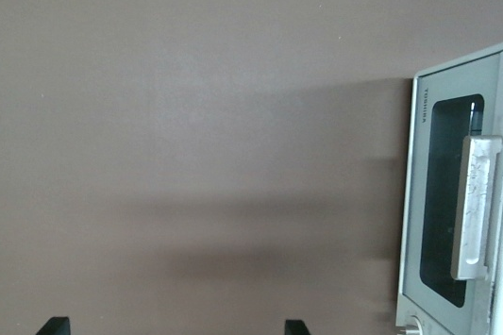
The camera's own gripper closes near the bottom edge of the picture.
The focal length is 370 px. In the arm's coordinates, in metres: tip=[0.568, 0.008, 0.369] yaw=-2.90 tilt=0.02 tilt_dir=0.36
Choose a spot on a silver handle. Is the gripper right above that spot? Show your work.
Silver handle: pixel (480, 149)
Going straight down, the gripper lands at: (207, 198)
Gap right in the picture ≈ 0.248 m
Gap up in the picture ≈ 0.065 m
Picture right, in the arm's axes = (cos(yaw), sin(yaw)) = (cos(-2.90), sin(-2.90)) = (-0.971, -0.239)
Picture up, in the arm's axes = (-sin(yaw), cos(yaw)) = (0.239, -0.971)
Move = gap right * picture right + gap up * picture up = 0.248 * (-0.971, -0.239) + 0.065 * (0.239, -0.971) = (-0.225, -0.122) m
Goal = tip + move = (0.568, 0.008) + (-0.225, -0.122) = (0.343, -0.114) m
Distance to move = sqrt((-0.225)^2 + (-0.122)^2) = 0.256 m
Lined up (within 0.02 m)? 0.256 >= 0.02, so no
